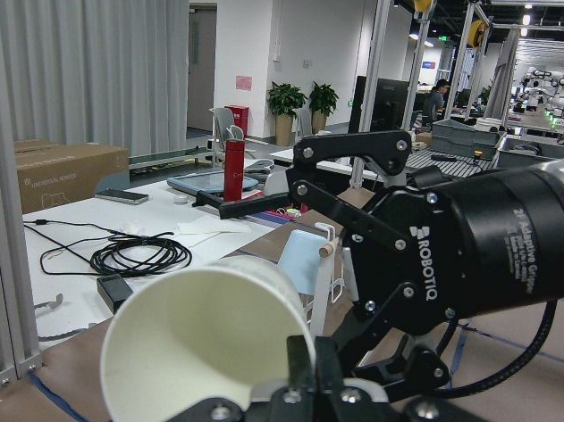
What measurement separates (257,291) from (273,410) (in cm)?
10.5

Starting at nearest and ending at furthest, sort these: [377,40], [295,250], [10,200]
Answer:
[10,200] < [295,250] < [377,40]

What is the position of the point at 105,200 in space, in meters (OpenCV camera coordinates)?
(-0.575, -0.035, 1.357)

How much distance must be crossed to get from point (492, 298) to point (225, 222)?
109.0 cm

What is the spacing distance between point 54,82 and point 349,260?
393.4 centimetres

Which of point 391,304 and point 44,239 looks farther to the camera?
point 44,239

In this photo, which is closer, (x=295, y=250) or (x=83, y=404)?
(x=83, y=404)

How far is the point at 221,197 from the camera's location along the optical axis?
1442mm

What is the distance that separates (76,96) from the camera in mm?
3650

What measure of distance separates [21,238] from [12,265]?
3.1cm

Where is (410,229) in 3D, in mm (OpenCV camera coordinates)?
(67, 10, 216)

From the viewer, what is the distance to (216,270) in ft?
0.535

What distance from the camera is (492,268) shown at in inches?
7.72

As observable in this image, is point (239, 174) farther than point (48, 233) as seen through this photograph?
Yes

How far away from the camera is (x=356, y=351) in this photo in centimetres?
21.6

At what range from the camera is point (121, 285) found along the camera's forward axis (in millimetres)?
816

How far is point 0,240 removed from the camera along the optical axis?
437 millimetres

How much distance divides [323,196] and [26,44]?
150.63 inches

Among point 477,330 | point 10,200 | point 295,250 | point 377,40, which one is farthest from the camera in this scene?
point 377,40

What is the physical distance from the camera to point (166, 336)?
0.604 feet

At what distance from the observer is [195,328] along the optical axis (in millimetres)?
201

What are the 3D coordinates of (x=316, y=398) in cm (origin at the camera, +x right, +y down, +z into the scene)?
(1.1, 5.7, 12.6)

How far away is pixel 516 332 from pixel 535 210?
2.022 ft
